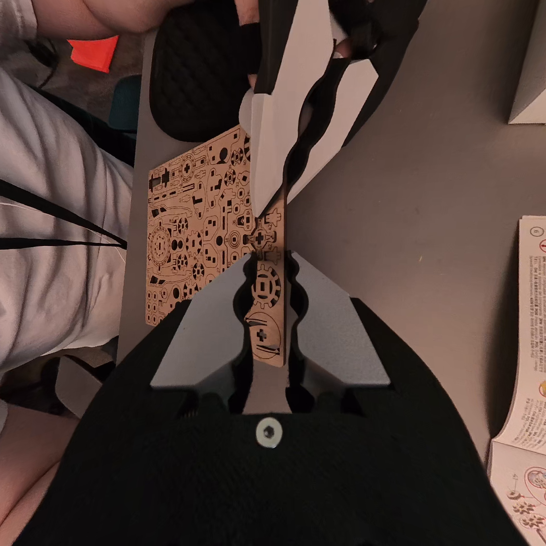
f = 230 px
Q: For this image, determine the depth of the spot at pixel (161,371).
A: About 67 millimetres
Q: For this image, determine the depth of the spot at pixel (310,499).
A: About 41 millimetres
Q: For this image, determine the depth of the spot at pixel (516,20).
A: About 149 millimetres
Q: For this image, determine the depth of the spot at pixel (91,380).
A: About 432 millimetres
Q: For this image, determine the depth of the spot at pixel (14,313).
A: About 230 millimetres
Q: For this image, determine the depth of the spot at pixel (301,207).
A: About 197 millimetres
